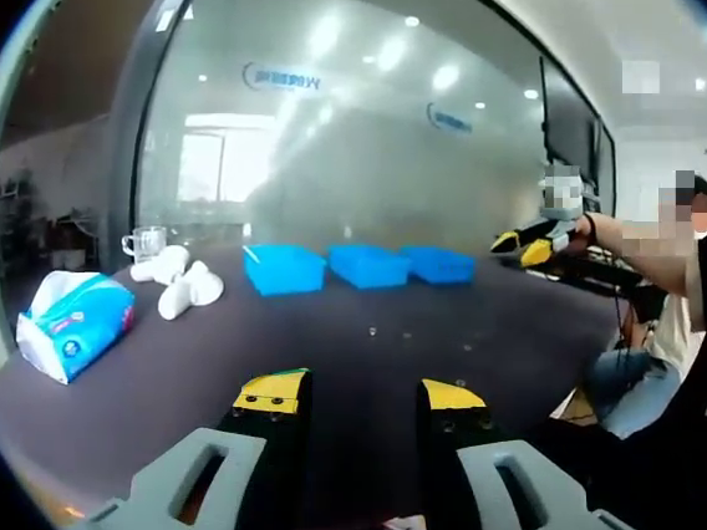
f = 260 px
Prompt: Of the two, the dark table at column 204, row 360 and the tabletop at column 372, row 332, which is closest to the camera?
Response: the dark table

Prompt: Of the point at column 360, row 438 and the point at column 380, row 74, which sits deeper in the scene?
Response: the point at column 380, row 74

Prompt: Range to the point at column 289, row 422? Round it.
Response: 7 cm

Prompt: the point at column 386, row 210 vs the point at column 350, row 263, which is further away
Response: the point at column 386, row 210

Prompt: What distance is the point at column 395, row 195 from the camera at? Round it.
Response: 86 cm

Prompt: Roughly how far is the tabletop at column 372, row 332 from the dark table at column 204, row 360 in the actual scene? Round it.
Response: 19 cm

